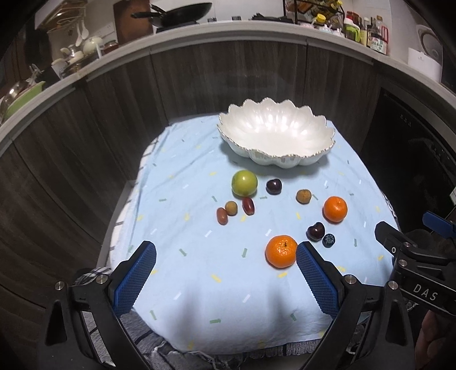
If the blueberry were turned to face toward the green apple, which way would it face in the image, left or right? Left.
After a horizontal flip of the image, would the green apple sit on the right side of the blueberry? Yes.
